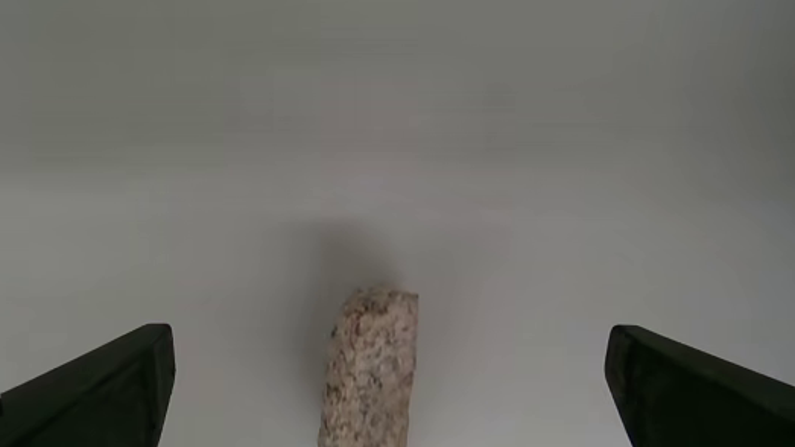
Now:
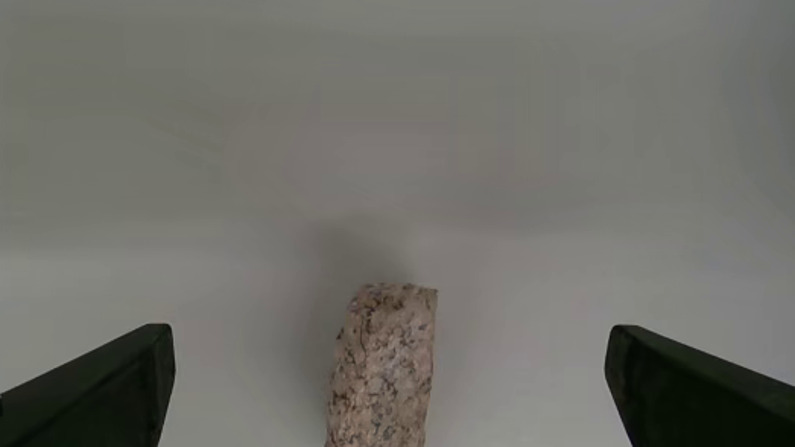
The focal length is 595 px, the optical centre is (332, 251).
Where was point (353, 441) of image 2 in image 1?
[343, 428]
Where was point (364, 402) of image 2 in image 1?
[353, 394]
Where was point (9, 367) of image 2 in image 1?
[33, 358]
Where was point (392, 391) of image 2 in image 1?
[378, 384]
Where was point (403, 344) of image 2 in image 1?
[388, 344]
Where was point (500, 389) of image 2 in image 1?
[476, 379]
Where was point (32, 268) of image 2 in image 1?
[53, 269]
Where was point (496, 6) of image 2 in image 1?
[479, 29]
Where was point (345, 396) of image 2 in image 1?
[337, 388]
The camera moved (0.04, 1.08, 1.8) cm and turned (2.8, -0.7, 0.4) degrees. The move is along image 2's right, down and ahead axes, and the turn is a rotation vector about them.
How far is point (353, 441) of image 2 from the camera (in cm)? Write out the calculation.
Match in image 1: (343, 428)
Lens distortion: small
With the camera's turn undone = (343, 428) rotated by (-2.8, 0.7, -0.4) degrees = (352, 460)
Disparity in y = 460 - 441 = 19 px
Pixels from centre = 460 - 251 = 209 px
Depth = (focal length · move down - pixels from centre · move ahead) / disparity = (595 · 1.08 - 209 · 1.8) / 19 = (642.6 - 376.2) / 19 = 266.4 / 19 = 14.0 cm
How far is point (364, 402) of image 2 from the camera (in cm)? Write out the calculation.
Match in image 1: (353, 394)
Lens distortion: small
With the camera's turn undone = (353, 394) rotated by (-2.8, 0.7, -0.4) degrees = (362, 425)
Disparity in y = 425 - 402 = 23 px
Pixels from centre = 425 - 251 = 174 px
Depth = (focal length · move down - pixels from centre · move ahead) / disparity = (595 · 1.08 - 174 · 1.8) / 23 = (642.6 - 313.2) / 23 = 329.4 / 23 = 14.3 cm
